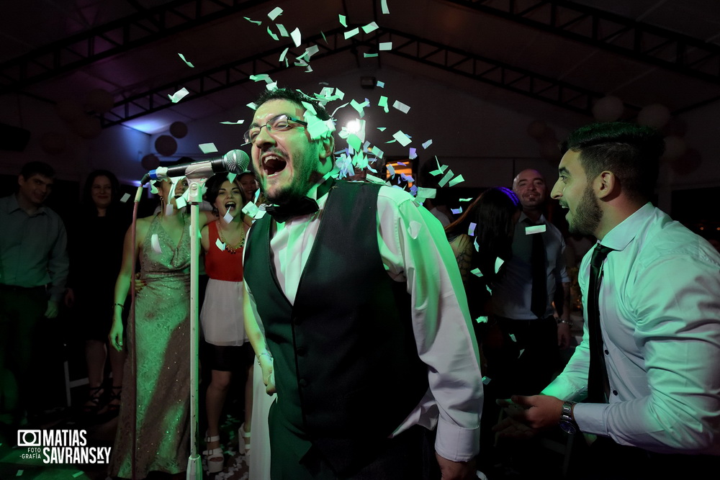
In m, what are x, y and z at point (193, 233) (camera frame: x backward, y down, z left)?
(-1.39, -0.02, 0.56)

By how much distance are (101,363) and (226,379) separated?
72.2 inches

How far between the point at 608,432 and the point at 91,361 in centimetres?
421

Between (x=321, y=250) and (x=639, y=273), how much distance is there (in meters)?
0.92

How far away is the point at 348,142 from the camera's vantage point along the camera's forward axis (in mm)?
1905

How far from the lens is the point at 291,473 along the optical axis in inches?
52.3

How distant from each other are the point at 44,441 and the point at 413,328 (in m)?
3.56

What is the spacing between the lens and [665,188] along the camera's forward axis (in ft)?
27.0

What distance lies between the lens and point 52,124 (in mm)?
7707

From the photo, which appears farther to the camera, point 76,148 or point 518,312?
point 76,148

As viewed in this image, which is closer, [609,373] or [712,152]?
[609,373]

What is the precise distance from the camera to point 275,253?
1.42 m

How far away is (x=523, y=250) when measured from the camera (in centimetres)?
301

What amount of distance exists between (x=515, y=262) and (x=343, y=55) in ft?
25.2

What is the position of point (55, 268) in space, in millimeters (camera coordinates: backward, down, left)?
(-3600, 243, 2633)

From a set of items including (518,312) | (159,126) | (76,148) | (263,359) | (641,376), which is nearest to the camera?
(641,376)

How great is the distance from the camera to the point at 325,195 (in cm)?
140

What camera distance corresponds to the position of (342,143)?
386 inches

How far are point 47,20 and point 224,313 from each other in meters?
5.41

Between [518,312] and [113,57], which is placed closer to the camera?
[518,312]

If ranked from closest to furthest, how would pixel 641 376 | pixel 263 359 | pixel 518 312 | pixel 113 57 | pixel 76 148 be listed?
pixel 641 376 < pixel 263 359 < pixel 518 312 < pixel 113 57 < pixel 76 148

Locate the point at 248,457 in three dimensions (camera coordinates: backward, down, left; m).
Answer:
(-2.96, 1.55, 0.80)

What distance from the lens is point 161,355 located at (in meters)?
2.68
